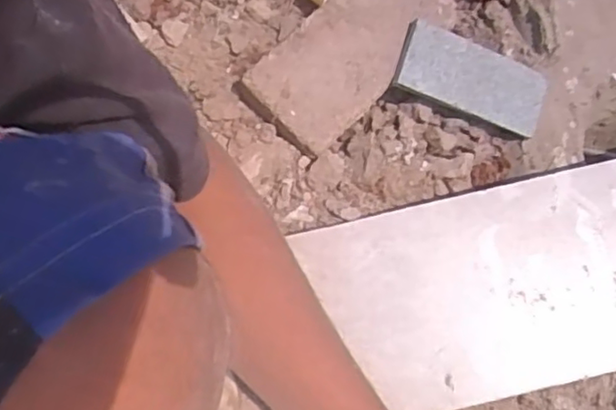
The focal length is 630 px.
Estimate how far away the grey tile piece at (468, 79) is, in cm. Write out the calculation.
Edges: (402, 50), (540, 109)
Real size ≈ 14.5 cm
Size in the image = √((540 − 402)² + (109 − 50)²) = 150 px
Distance = focal length × real size / size in the image = 630 × 14.5 / 150 = 60.9 cm
